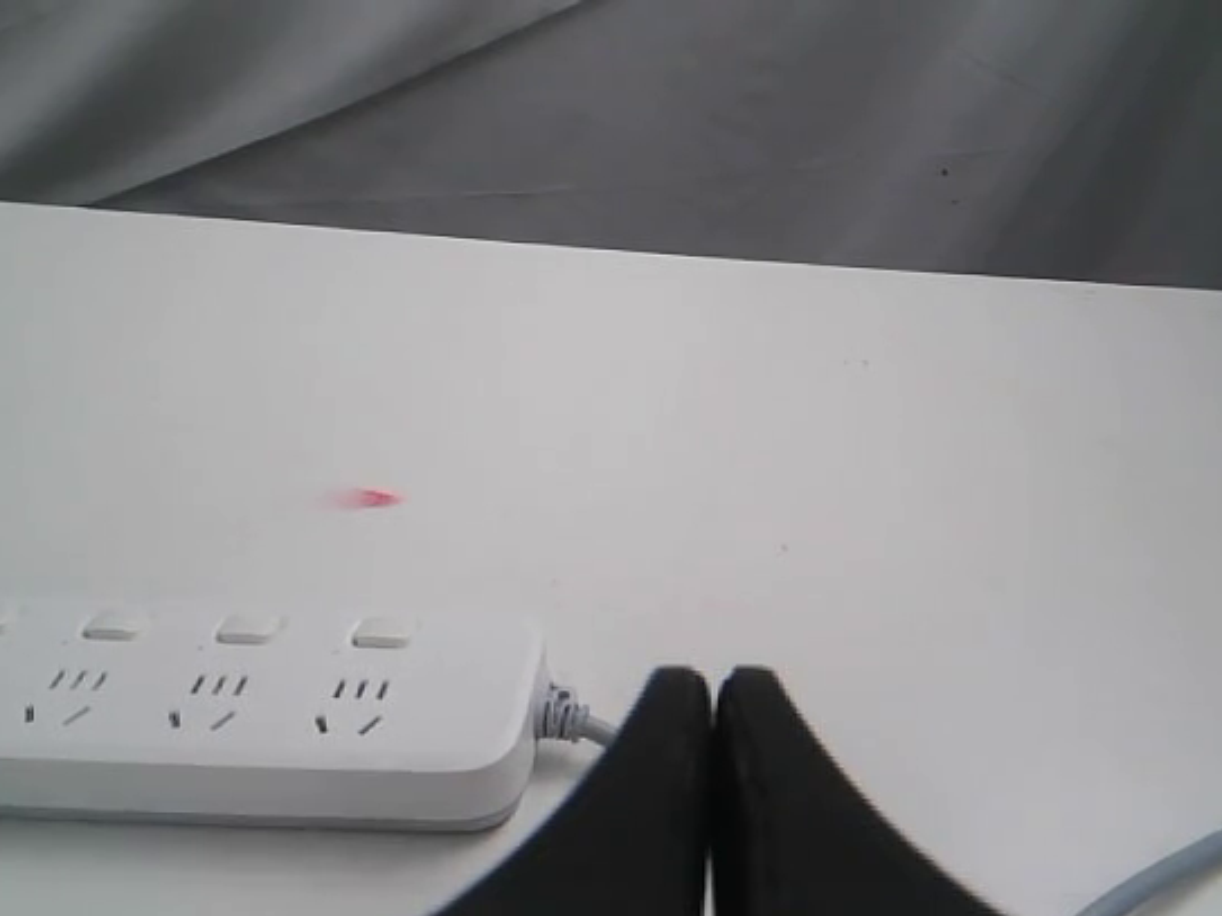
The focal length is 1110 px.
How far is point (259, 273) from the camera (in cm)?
64.8
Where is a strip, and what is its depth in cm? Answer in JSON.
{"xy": [250, 710], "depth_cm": 31.9}
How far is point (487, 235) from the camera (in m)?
1.252
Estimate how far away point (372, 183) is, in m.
1.236
